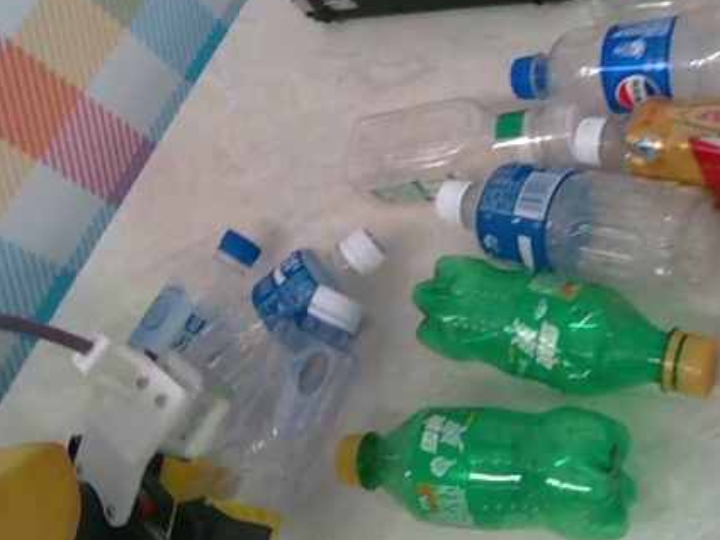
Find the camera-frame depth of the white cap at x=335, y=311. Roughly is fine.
17 inches
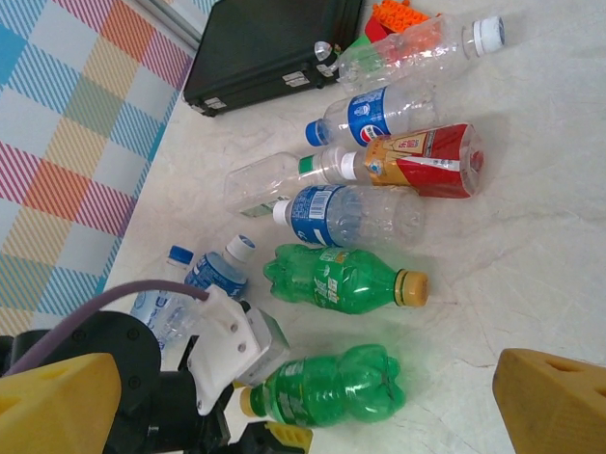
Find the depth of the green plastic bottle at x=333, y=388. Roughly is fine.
12 inches
